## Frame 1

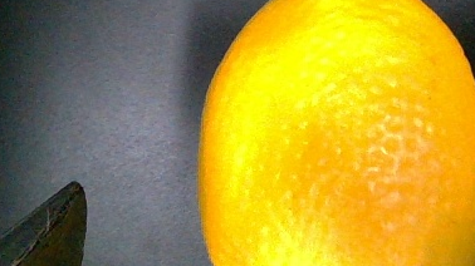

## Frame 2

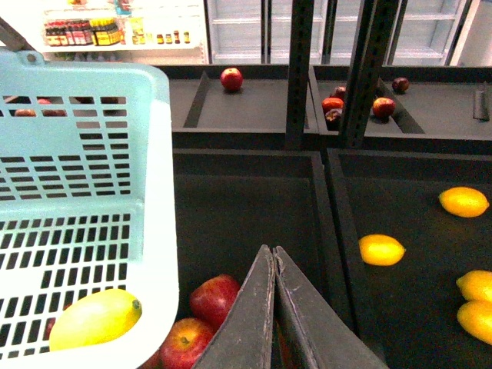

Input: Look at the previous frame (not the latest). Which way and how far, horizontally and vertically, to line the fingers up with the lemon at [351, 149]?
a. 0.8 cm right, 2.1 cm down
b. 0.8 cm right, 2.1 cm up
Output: b. 0.8 cm right, 2.1 cm up
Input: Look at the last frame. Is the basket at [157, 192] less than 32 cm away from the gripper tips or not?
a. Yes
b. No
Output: a. Yes
